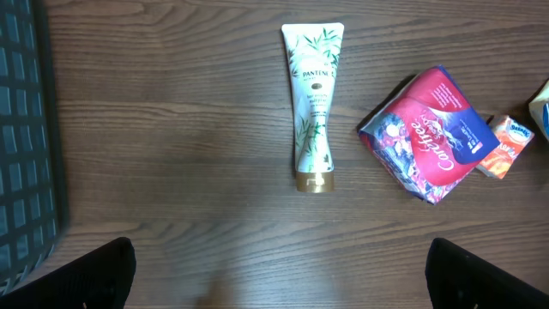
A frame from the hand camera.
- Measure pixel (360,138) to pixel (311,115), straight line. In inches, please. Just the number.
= 3.6
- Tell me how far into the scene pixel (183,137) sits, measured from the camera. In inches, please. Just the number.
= 14.5
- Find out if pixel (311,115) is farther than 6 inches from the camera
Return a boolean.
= True
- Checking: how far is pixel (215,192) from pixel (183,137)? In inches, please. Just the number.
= 3.4
